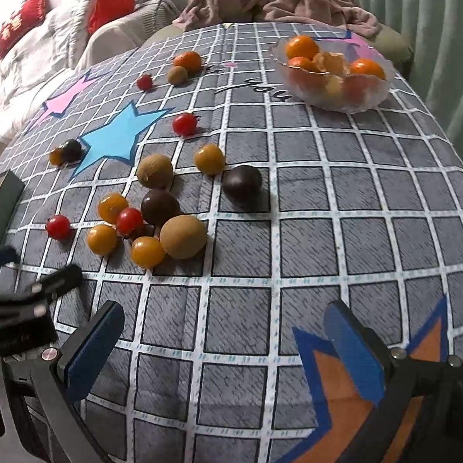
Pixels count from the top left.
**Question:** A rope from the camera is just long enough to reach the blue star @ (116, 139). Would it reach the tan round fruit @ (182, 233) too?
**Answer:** yes

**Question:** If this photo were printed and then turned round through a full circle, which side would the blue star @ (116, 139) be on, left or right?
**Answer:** left

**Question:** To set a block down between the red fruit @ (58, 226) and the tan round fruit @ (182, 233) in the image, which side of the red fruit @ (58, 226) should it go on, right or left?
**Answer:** right

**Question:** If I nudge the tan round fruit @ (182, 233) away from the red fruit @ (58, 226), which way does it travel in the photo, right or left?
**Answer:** right

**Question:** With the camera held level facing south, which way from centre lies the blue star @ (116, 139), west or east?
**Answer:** east

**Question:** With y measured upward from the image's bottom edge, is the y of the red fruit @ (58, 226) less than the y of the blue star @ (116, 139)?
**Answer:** yes

